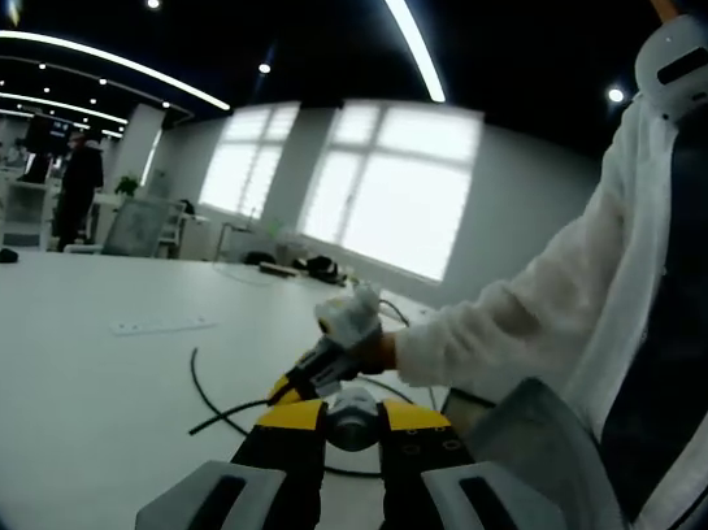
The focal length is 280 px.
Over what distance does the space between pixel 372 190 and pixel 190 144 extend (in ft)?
11.992

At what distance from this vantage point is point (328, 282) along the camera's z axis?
1.691m

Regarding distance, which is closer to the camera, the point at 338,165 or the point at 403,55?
the point at 403,55

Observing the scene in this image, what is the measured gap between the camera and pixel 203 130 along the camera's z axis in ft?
12.689

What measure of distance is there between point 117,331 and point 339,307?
0.491 meters

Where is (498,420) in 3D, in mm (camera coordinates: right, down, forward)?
(202, 213, 300)

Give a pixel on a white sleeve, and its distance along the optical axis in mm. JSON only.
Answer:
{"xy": [516, 329], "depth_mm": 302}

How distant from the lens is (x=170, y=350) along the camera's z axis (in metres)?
0.453

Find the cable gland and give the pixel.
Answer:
(350, 409)

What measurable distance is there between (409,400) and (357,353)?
0.336 m

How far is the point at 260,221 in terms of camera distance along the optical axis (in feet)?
10.540

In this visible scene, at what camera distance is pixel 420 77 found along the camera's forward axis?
2364 millimetres

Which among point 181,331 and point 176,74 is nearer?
point 181,331

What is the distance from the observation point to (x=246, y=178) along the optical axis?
132.41 inches

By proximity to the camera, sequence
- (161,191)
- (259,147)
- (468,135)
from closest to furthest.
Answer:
(468,135)
(259,147)
(161,191)

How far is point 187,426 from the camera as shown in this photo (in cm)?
29.1

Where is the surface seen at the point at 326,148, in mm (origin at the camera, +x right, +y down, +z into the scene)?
(-305, -1321, 2921)

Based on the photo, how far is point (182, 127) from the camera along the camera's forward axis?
4.151 meters

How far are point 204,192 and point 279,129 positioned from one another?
156.9 centimetres
